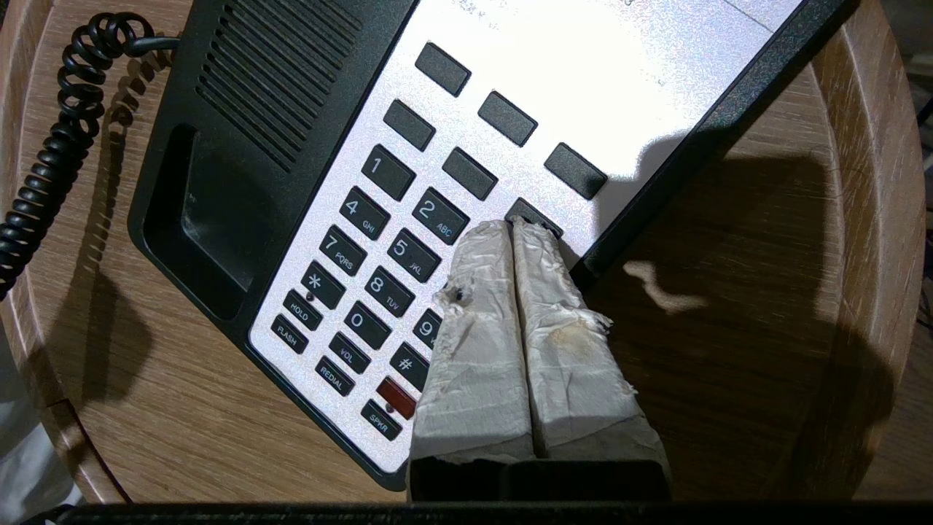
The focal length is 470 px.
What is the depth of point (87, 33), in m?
0.19
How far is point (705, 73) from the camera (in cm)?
10.0
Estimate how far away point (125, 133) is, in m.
0.21
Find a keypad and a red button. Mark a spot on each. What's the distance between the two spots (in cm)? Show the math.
Keypad: pixel (361, 210), depth ≈ 13.7 cm
Red button: pixel (390, 391), depth ≈ 14.7 cm
Difference in the image plane ≈ 5.6 cm
Depth difference = 14.7 − 13.7 = 1.0 cm
Distance = √(difference in the image plane² + depth difference²) = √(5.6² + 1.0²) = 5.7 cm
